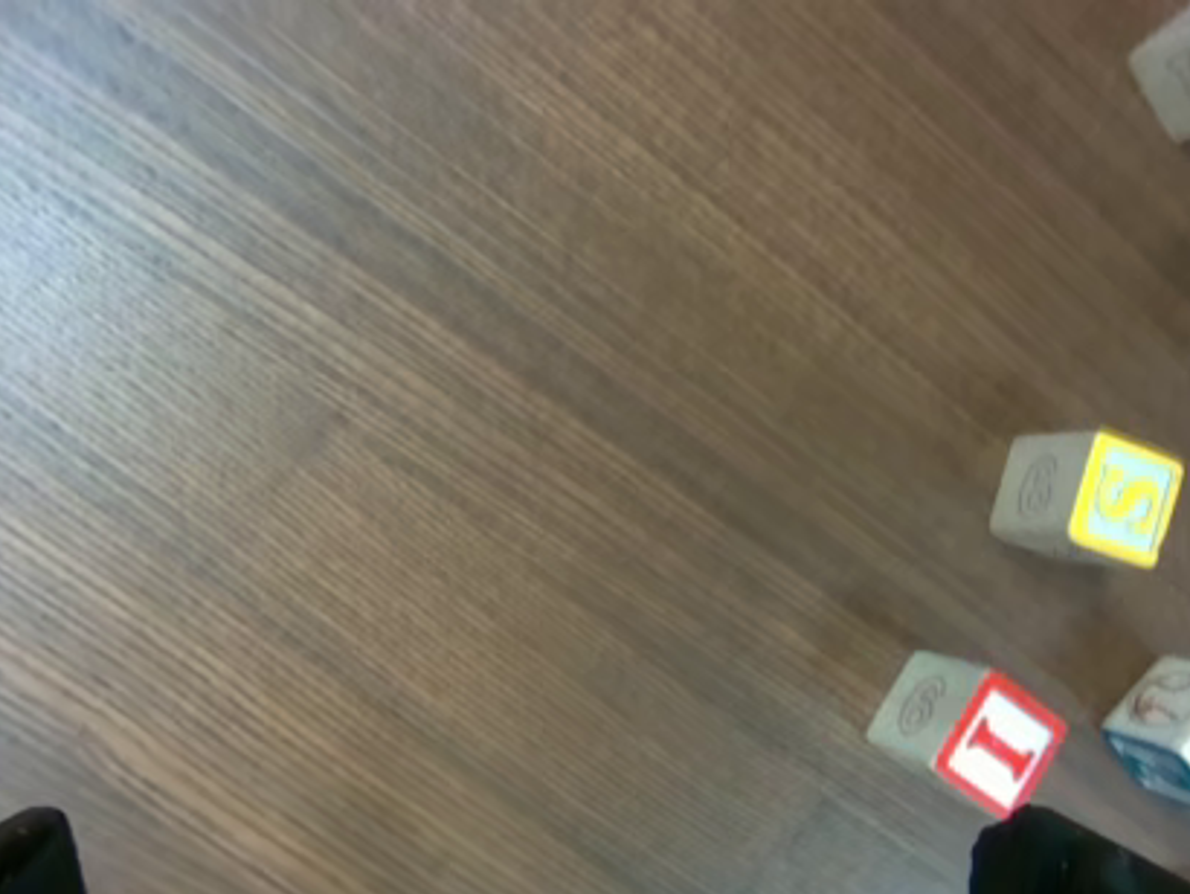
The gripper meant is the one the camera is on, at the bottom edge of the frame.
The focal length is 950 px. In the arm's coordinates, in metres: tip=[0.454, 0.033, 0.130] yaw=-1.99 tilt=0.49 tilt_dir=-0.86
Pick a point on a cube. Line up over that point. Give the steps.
Cube: at (959, 724)
Going straight down, the gripper lands at: (414, 652)
Gap right in the image ≈ 0.133 m
Gap up in the image ≈ -0.018 m
Image right, in the arm's axes = (cos(yaw), sin(yaw)) = (cos(-1.99), sin(-1.99)) = (-0.407, -0.913)
Image up, in the arm's axes = (-sin(yaw), cos(yaw)) = (0.913, -0.407)
Move = gap right × image right + gap up × image up = 0.133 × (-0.407, -0.913) + (-0.018) × (0.913, -0.407) = (-0.071, -0.114) m
Goal = tip + move = (0.454, 0.033) + (-0.071, -0.114) = (0.383, -0.081) m
Distance to move = √((-0.071)² + (-0.114)²) = 0.134 m
Lined up before the move (within 0.02 m)? 0.134 ≥ 0.02, so no
